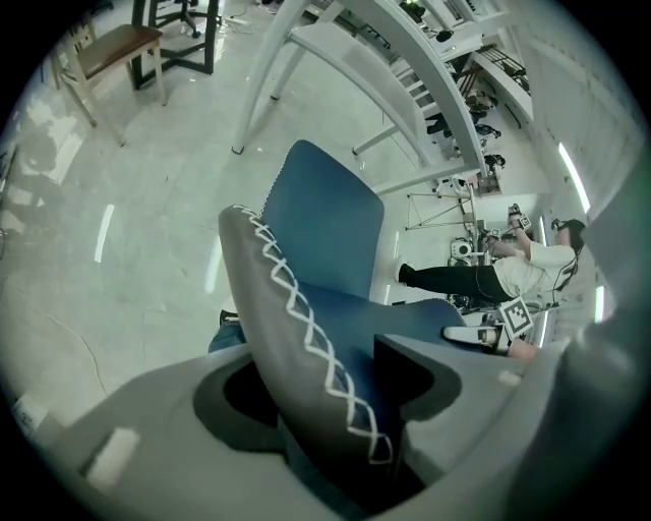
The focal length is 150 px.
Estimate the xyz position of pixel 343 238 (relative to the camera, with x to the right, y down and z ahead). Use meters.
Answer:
(0.044, -0.069, 0.422)

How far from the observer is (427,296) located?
1941 millimetres

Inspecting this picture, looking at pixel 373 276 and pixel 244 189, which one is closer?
pixel 244 189

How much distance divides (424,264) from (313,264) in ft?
6.245

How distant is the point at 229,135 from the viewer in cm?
55.7

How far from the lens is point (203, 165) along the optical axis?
51.7 centimetres

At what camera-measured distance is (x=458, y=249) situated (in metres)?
2.434

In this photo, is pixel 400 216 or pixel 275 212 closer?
pixel 275 212

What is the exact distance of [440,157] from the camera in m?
2.486

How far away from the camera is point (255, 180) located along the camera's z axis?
662mm

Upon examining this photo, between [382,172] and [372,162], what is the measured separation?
5.78 inches

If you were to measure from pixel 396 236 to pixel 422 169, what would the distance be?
88.0cm

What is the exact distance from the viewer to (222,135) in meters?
0.538

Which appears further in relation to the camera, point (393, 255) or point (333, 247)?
point (393, 255)

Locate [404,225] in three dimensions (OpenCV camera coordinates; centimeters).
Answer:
(78.4, -38.9, 144.4)

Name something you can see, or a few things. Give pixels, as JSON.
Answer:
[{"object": "white table legs", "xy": [261, 90]}]

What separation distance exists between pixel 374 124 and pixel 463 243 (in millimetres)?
2653

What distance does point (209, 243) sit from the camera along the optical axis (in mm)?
567
